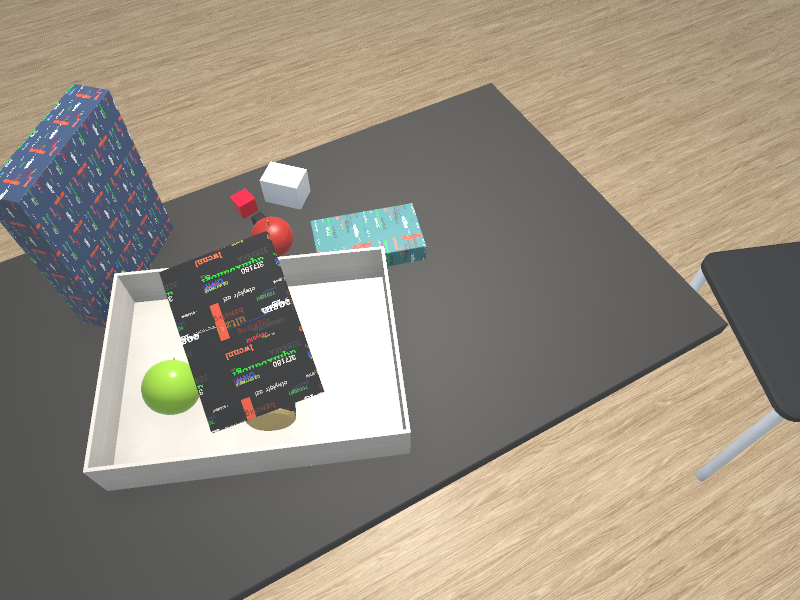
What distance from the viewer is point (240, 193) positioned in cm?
106.3

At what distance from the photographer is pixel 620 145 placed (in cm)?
238.2

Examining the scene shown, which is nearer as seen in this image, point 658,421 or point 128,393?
point 128,393

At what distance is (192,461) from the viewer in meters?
0.765

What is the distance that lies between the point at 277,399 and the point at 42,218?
362 millimetres

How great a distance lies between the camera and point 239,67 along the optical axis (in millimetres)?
2652

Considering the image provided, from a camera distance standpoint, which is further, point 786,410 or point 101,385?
point 786,410

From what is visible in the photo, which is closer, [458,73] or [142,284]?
[142,284]

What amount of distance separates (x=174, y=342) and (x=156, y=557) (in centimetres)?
30.6

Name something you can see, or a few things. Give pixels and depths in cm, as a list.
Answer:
- box [83, 201]: 82.4 cm
- cube [244, 203]: 105.1 cm

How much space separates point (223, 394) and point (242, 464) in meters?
0.093

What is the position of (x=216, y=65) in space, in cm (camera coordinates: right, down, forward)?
(-78.6, -100.5, 266.0)

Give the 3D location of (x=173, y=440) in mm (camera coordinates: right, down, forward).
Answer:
(-309, 192, 848)

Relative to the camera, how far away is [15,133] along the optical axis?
7.962ft

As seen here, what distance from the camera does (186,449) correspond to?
841 mm

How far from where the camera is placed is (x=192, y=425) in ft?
2.821

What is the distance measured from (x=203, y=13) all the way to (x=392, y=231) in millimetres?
2400

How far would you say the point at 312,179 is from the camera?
3.686ft
